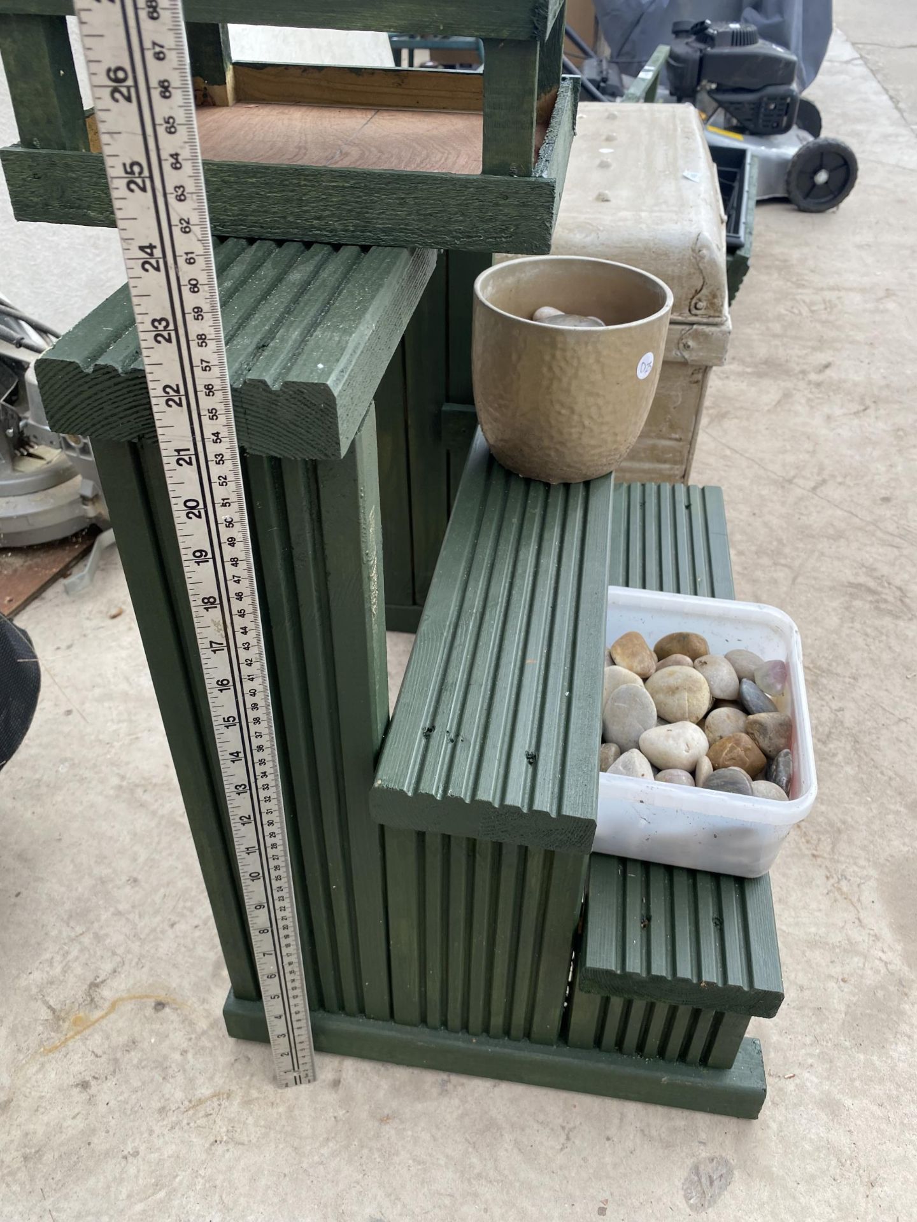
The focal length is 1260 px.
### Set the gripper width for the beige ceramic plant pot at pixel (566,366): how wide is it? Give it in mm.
Approximately 123 millimetres.

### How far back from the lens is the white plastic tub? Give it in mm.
Approximately 799 millimetres.

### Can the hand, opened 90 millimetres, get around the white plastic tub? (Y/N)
N.

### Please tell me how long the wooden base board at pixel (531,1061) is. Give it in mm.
Approximately 386 millimetres.

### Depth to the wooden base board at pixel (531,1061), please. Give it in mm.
Approximately 893 millimetres.

